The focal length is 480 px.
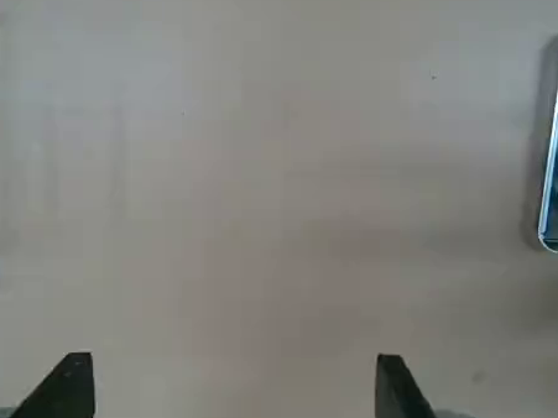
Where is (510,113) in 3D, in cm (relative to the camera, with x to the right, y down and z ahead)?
(27.9, -11.6, 58.5)

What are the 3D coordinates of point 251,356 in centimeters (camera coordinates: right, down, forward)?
(-3.6, 19.4, 63.1)

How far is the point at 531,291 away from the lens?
628 mm

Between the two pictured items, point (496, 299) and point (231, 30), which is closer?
point (231, 30)

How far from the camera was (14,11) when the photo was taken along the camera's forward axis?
540mm

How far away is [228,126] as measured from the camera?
1.884 feet

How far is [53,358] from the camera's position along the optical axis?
62.2 cm

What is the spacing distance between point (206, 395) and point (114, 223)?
0.26 metres

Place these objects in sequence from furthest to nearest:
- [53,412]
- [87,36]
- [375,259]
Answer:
[375,259]
[87,36]
[53,412]

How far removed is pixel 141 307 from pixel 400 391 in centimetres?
54.4

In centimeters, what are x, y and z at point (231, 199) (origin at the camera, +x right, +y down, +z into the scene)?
(-5.8, -1.1, 59.1)

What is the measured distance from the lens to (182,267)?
605mm

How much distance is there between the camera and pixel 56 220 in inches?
23.13

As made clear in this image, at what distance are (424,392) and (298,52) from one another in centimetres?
47.2

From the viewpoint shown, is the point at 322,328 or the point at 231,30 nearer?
the point at 231,30

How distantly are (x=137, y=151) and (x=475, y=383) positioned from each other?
53.5 cm

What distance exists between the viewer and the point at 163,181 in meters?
0.58

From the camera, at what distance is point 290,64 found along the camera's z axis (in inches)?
22.20

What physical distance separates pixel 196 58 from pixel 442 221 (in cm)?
36.1

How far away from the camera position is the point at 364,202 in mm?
598

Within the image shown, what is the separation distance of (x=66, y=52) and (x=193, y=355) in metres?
0.41

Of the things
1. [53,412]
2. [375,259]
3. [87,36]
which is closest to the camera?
[53,412]

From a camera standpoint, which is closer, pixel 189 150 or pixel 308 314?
pixel 189 150
